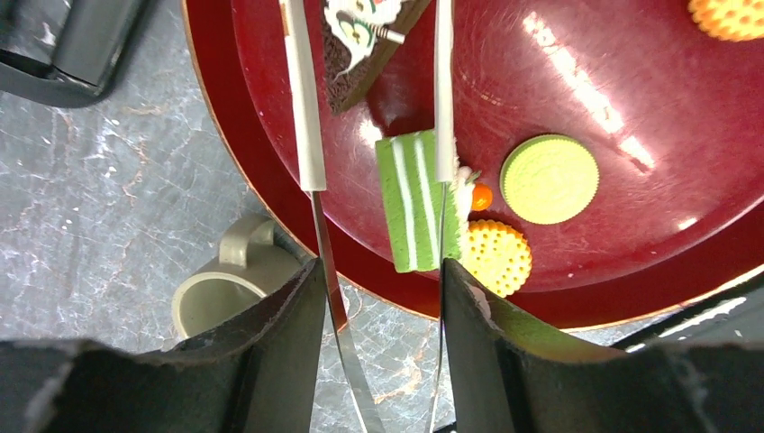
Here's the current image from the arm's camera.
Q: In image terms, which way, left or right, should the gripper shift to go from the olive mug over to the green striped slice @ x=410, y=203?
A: right
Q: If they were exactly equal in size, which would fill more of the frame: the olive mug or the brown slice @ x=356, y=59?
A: the brown slice
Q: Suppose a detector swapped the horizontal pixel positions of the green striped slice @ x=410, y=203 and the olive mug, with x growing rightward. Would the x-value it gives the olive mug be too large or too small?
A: too large
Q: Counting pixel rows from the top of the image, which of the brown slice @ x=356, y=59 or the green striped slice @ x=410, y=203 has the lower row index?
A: the brown slice
